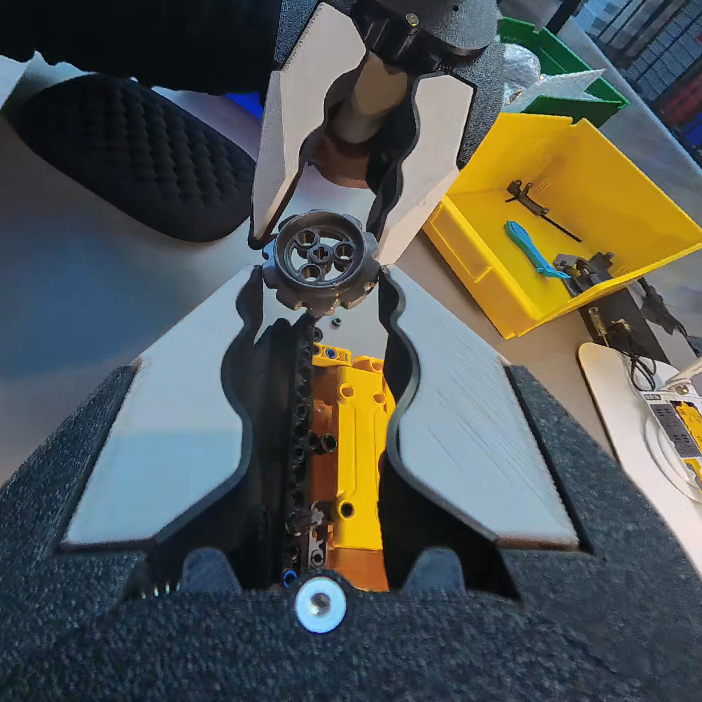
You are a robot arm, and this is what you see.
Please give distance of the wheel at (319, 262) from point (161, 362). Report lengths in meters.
Just about 0.066 meters.
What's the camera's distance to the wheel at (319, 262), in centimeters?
It's 14.2 centimeters away.
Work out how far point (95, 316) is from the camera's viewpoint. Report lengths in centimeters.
Around 27.3 centimeters.
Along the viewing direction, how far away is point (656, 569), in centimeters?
It's roughly 6.4 centimeters from the lens.
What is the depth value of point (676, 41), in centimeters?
It's 419.6 centimeters away.
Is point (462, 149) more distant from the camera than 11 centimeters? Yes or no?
Yes
